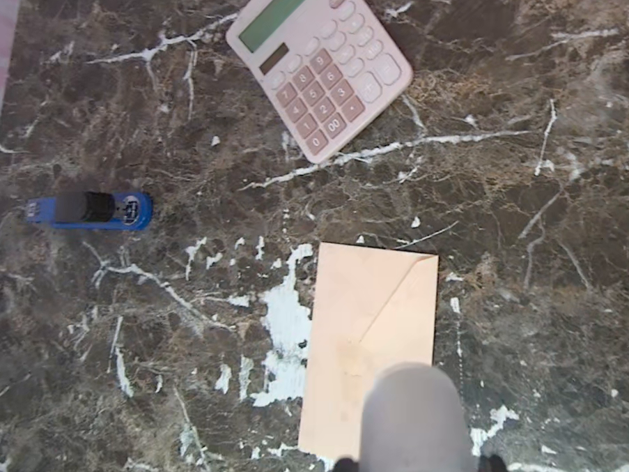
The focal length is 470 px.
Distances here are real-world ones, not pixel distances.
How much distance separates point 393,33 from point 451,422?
1.172ft

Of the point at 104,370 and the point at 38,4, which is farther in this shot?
the point at 38,4

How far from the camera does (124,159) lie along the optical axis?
1.860ft

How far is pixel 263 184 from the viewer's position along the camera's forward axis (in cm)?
46.2

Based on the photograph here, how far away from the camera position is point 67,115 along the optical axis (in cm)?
62.5

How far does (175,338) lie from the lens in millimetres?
514

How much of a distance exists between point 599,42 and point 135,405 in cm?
53.2

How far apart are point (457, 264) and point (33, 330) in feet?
1.673

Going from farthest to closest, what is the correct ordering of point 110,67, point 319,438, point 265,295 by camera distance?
point 110,67 > point 265,295 > point 319,438

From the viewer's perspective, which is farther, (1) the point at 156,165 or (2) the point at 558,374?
(1) the point at 156,165

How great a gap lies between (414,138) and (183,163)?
0.840 feet

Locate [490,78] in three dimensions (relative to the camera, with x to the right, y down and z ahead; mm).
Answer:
(139, -117, 342)

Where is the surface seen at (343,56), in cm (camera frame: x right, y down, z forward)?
(2.6, -14.5, 39.3)

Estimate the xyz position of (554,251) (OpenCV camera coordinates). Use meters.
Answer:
(0.174, 0.011, 0.316)

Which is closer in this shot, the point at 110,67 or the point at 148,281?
the point at 148,281

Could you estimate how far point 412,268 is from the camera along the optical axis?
0.372 m

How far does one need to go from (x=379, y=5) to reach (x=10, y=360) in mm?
571

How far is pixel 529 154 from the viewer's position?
0.326 m

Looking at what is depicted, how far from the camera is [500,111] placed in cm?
33.8

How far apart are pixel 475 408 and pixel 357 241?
15.3 centimetres

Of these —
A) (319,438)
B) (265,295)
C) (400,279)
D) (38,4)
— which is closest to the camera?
(400,279)

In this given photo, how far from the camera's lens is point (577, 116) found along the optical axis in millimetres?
306

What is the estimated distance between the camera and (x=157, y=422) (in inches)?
20.58
